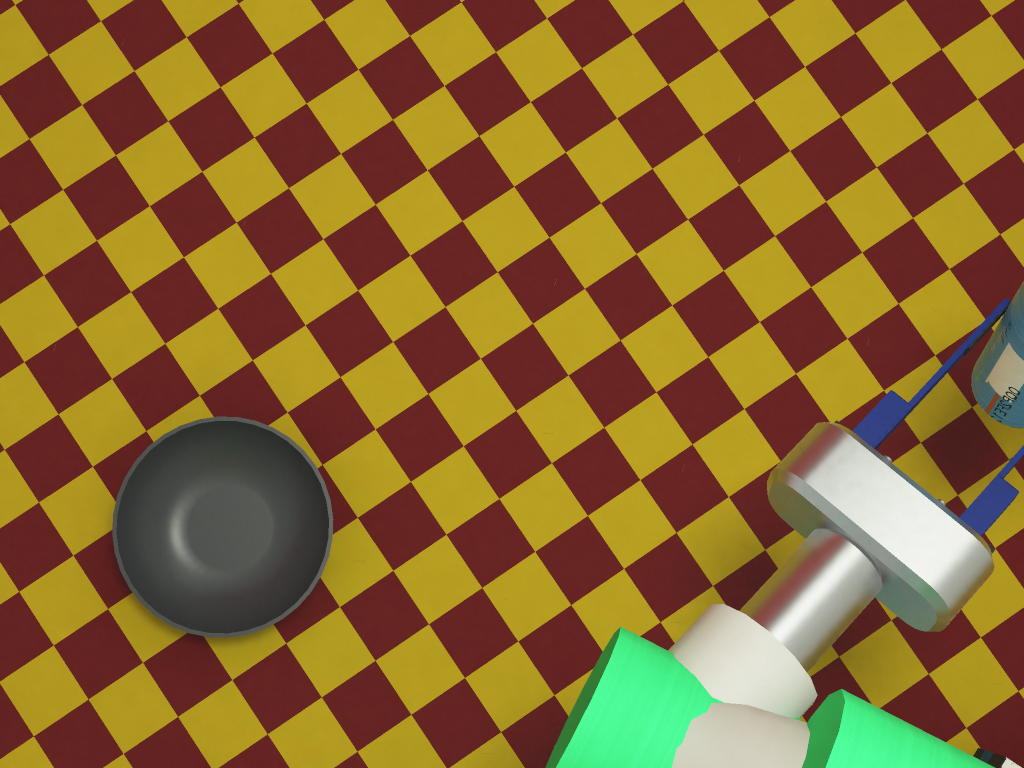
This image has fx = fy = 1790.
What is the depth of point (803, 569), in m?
0.881
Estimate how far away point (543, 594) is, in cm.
129.8
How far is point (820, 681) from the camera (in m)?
1.292
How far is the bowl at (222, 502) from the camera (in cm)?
126.1
